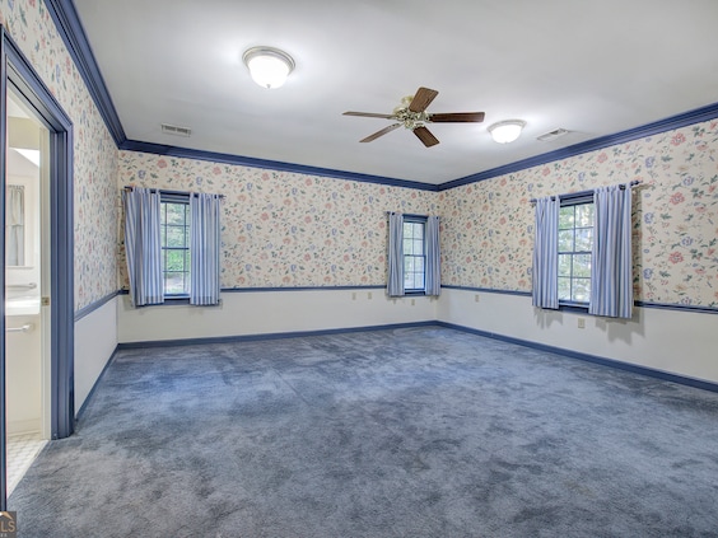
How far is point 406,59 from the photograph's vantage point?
2.80 meters

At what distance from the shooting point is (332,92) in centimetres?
328

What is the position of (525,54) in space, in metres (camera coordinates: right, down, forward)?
(1.20, -1.56, 2.76)

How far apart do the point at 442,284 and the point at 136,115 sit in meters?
5.34

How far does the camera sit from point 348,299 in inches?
245

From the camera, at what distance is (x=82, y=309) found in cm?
277

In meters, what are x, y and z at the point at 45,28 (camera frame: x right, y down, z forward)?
(-1.75, -1.34, 2.02)

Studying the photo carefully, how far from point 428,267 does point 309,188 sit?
2.59 meters

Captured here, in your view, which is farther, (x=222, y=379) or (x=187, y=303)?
(x=187, y=303)

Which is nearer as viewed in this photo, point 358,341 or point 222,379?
point 222,379

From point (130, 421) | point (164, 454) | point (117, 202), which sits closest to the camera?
point (164, 454)

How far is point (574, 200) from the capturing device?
4885 millimetres

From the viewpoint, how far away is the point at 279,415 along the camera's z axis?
9.34 feet

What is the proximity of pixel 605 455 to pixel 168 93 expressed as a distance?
4374 mm

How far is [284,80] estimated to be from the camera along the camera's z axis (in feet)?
9.58

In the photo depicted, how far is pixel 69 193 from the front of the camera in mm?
2404

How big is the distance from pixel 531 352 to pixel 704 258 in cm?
207

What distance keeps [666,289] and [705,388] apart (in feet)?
3.26

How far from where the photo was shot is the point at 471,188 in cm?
641

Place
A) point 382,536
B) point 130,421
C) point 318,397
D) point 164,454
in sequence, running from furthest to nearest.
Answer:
point 318,397
point 130,421
point 164,454
point 382,536

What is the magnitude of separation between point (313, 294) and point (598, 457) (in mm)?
4239

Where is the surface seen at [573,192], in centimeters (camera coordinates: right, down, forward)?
(271, -97, 486)

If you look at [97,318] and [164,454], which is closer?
[164,454]
